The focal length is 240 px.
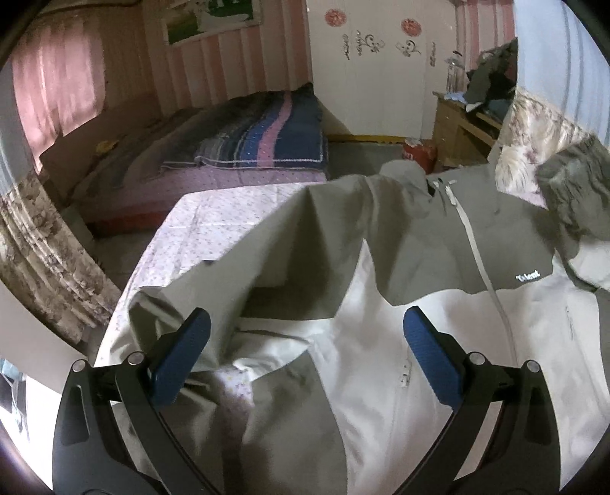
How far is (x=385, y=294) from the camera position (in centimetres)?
20.9

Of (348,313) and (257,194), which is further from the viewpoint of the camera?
(257,194)

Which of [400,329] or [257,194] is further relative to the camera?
[257,194]

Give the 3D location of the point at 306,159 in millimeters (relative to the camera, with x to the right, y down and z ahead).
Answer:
(5, -400, 1068)

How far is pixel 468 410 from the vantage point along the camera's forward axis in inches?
1.61

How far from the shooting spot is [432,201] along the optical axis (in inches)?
11.03

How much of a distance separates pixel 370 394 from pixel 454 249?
18.3cm

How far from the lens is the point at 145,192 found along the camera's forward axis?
3.953ft

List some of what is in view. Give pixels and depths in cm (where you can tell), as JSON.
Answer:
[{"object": "flowered curtain", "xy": [46, 267]}, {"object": "lilac dotted cloth", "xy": [214, 221], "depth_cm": 34.8}, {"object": "jacket sleeve", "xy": [572, 190]}, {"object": "white wardrobe", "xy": [381, 76], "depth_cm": 181.1}]

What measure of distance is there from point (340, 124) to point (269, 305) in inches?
96.59

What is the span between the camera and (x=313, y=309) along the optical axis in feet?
0.62

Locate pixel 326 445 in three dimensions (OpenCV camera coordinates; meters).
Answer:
(0.015, 0.143, 0.122)

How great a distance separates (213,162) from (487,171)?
1.16m

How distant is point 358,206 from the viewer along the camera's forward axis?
190 mm

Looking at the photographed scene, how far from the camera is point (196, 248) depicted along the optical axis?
1.010ft

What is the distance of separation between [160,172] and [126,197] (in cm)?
37.8

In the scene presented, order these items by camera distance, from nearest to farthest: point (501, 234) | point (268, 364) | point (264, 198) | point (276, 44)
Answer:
point (268, 364), point (501, 234), point (264, 198), point (276, 44)

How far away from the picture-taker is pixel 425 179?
1.008 ft
